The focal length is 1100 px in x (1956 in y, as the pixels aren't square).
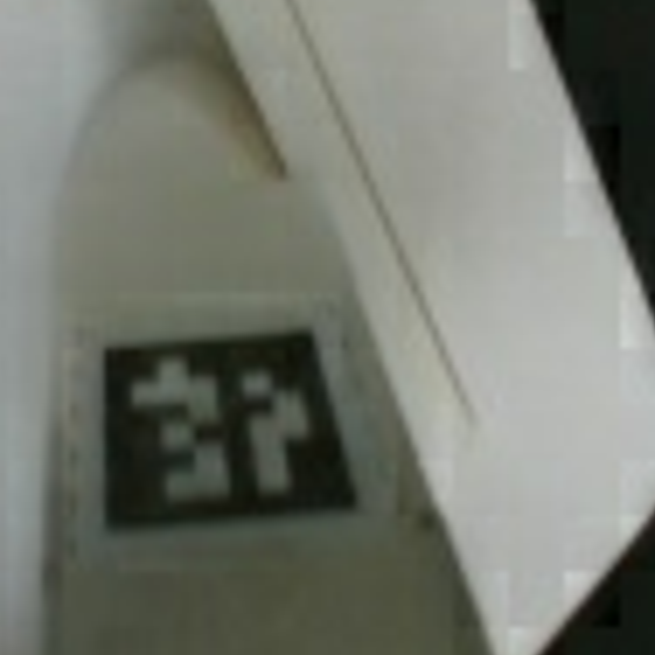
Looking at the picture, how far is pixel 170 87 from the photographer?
5.55 inches

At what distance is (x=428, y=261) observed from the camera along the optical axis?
5.27 inches

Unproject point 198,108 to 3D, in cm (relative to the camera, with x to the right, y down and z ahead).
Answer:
(-1.6, -1.6, 13.8)

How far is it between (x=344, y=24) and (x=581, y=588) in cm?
5.3

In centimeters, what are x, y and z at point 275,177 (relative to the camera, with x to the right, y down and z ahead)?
(-0.6, -1.0, 13.0)

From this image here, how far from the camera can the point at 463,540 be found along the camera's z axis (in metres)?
0.143

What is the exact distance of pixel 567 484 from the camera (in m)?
0.143

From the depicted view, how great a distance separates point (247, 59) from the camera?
0.125 m

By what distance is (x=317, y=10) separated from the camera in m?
0.125

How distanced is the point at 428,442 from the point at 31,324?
5.8cm

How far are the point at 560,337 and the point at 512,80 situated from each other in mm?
20

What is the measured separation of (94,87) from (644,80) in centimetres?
7.8

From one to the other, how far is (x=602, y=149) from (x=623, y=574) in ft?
0.133

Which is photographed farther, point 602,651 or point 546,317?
point 602,651

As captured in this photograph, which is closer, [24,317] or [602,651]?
[24,317]

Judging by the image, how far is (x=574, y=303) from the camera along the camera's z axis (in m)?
0.138

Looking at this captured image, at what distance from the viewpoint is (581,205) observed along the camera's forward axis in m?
0.135

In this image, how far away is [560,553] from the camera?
14.6 cm

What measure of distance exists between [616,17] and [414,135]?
0.146ft

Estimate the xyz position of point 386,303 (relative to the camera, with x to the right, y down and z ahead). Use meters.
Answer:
(0.007, -0.002, 0.134)
